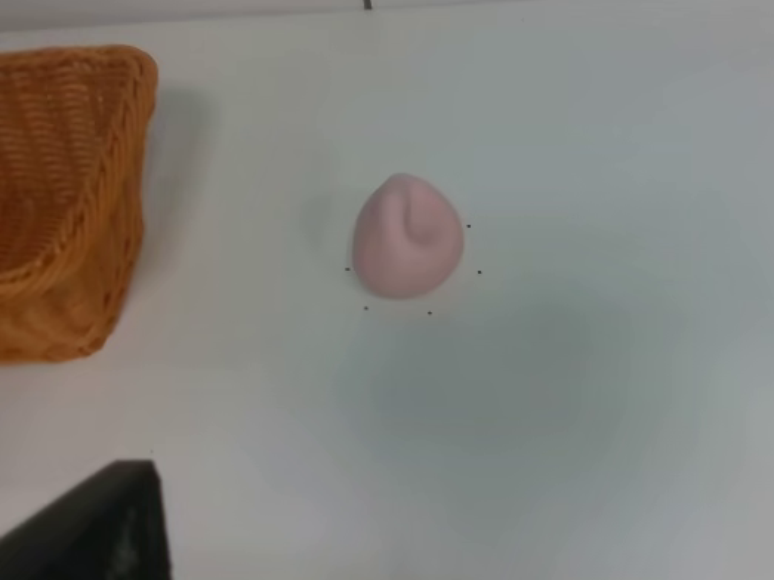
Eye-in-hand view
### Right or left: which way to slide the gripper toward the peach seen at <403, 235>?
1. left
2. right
1

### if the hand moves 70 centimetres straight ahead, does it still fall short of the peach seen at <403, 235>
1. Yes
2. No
2

